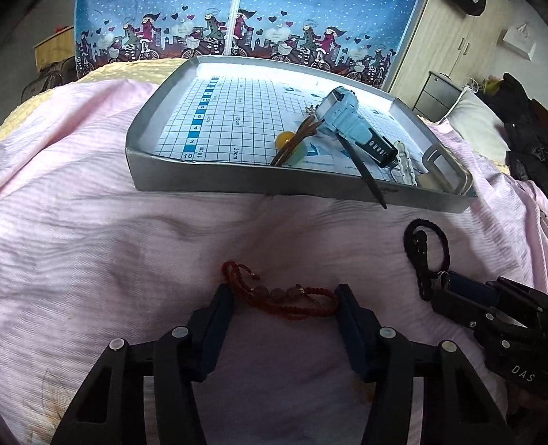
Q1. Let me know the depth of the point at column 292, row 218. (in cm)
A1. Maybe 14.4 cm.

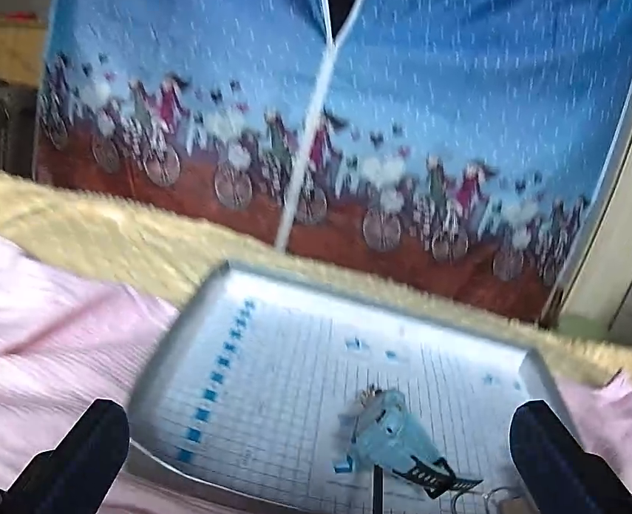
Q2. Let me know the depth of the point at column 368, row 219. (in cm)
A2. Maybe 106.1 cm.

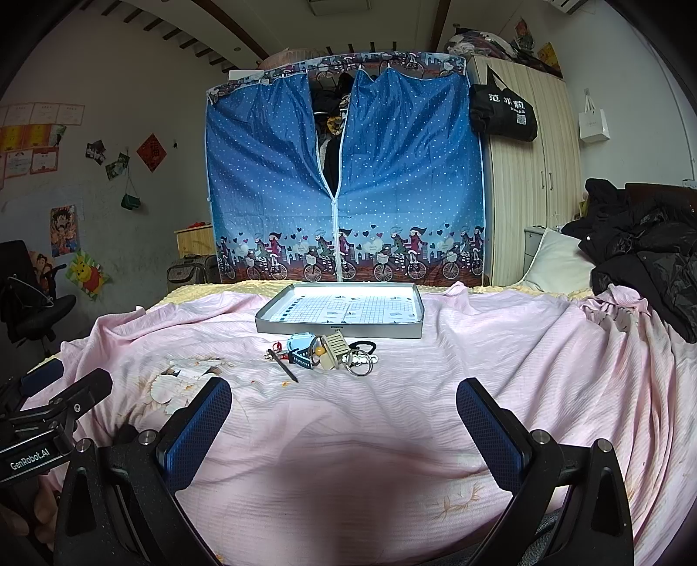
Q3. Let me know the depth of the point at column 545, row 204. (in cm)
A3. Maybe 110.2 cm.

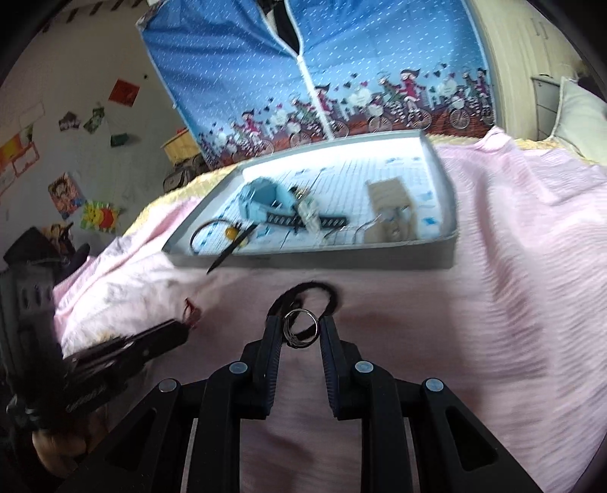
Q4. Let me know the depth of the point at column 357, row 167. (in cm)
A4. Maybe 30.6 cm.

